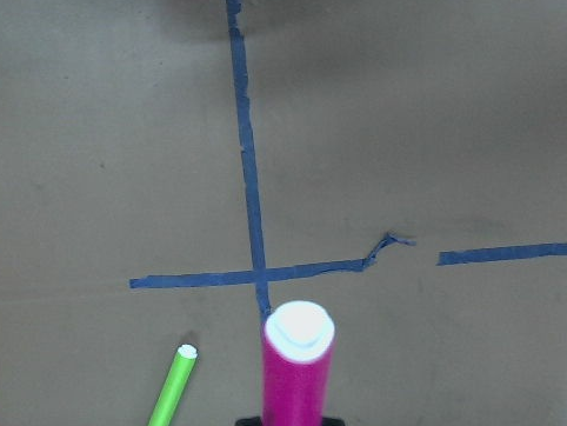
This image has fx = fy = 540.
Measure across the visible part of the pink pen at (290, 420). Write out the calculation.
True size ≈ 1.5 cm
Endpoints: (262, 420), (320, 421)
Apparent size = sqrt((320 - 262)^2 + (421 - 420)^2) = 58 px
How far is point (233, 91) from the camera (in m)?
0.396
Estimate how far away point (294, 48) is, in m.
0.389
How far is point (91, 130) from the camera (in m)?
0.405
